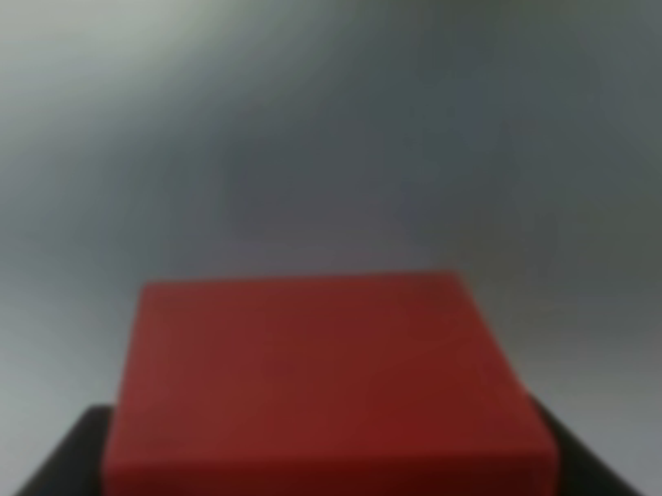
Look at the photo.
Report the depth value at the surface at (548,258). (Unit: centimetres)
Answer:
16.2
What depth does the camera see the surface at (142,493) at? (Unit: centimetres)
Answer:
9.4
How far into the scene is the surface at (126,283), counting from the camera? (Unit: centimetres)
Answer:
16.1
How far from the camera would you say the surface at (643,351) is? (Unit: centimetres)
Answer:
16.8
